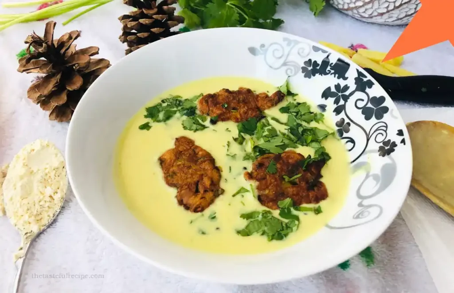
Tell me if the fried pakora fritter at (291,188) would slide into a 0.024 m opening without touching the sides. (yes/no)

No.

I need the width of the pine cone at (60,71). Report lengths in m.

0.066

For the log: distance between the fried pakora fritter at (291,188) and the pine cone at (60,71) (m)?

0.183

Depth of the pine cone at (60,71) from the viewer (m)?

0.372

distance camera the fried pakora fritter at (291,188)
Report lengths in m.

0.321

